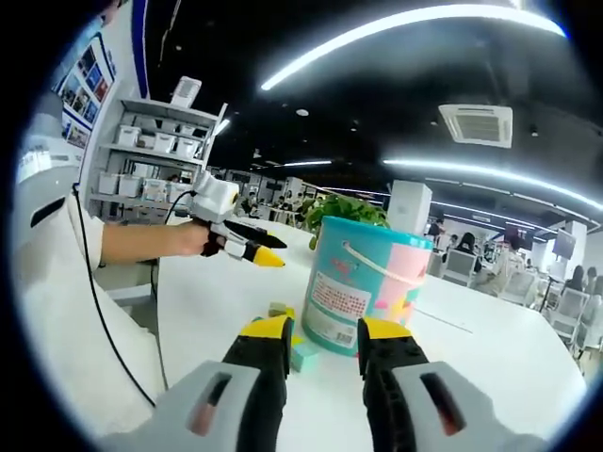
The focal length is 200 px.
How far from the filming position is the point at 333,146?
4589 mm

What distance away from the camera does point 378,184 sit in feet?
20.004

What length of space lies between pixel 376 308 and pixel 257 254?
0.657 ft

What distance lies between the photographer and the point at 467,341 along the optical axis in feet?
1.008

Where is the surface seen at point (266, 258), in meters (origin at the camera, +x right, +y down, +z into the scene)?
(-0.083, 0.047, 0.313)

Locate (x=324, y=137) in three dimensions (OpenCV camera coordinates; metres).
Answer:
(0.171, -2.108, 4.198)

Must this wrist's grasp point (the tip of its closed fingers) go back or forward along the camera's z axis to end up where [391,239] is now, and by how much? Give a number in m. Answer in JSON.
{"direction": "forward", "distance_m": 0.113}

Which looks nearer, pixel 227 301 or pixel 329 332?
pixel 329 332

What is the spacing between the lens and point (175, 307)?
257 millimetres

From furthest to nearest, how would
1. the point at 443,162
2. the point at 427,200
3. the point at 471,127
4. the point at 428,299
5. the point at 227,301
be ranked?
1. the point at 427,200
2. the point at 443,162
3. the point at 471,127
4. the point at 428,299
5. the point at 227,301

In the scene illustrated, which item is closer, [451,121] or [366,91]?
[451,121]

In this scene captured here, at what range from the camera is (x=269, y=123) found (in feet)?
13.037

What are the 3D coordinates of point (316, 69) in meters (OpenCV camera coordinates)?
(-0.014, -2.095, 1.949)

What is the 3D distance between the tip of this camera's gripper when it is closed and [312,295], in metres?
0.188

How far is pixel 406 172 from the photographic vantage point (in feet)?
16.197

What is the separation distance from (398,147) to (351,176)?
2.569m

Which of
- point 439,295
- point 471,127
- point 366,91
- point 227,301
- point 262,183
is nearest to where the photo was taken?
point 227,301

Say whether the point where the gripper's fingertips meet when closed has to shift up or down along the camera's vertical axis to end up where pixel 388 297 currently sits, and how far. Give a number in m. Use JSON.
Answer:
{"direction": "down", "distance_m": 0.037}

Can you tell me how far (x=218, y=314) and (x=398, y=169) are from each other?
17.948 ft

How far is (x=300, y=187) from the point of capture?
6.299m

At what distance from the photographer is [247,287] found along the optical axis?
43.1cm

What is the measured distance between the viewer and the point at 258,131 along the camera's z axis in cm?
450.8

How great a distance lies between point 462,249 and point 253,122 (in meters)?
4.847

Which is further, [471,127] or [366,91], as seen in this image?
[366,91]

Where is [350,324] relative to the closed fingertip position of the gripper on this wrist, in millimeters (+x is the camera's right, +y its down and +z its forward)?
(36, 81, 131)

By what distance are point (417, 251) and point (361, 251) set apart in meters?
0.081

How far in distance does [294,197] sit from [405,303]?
20.715 feet
